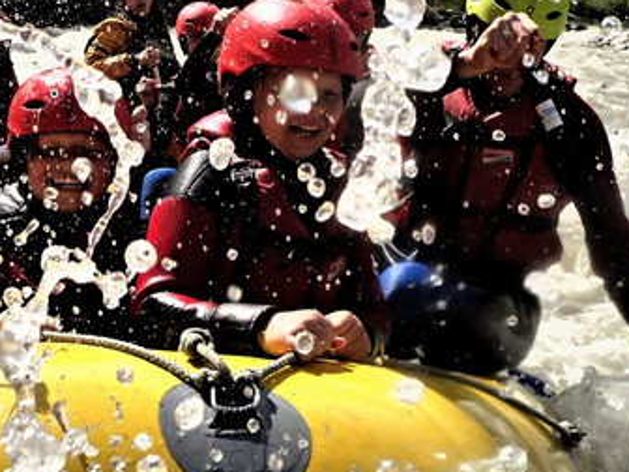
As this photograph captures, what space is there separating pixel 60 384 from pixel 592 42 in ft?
71.1

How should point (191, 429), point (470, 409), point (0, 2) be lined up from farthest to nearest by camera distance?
point (0, 2) > point (470, 409) > point (191, 429)

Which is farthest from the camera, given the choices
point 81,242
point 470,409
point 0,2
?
point 0,2

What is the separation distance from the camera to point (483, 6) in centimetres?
356

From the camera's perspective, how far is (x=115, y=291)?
2789 millimetres

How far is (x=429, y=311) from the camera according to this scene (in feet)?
11.0

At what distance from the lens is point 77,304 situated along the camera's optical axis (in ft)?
9.36

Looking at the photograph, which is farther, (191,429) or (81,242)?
(81,242)

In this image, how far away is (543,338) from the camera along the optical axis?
555cm

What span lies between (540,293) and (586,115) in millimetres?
634

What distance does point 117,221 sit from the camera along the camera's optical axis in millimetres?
3045

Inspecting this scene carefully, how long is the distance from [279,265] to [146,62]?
3894 mm

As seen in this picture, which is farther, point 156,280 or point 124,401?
point 156,280

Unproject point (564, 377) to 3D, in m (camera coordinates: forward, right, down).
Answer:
(5.09, 1.23, 0.70)

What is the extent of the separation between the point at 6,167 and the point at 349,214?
1.53m

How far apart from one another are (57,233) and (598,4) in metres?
28.7

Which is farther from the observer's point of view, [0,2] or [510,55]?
[0,2]

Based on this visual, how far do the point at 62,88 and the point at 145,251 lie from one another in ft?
2.26

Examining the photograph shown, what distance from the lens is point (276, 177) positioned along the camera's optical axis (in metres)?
2.67

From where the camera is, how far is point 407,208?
11.4ft

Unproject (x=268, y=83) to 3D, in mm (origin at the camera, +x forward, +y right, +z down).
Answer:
(2686, -123, -398)

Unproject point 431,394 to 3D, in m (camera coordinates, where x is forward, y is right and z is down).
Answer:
(2.44, 0.28, 0.38)

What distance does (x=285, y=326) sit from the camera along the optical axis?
240cm
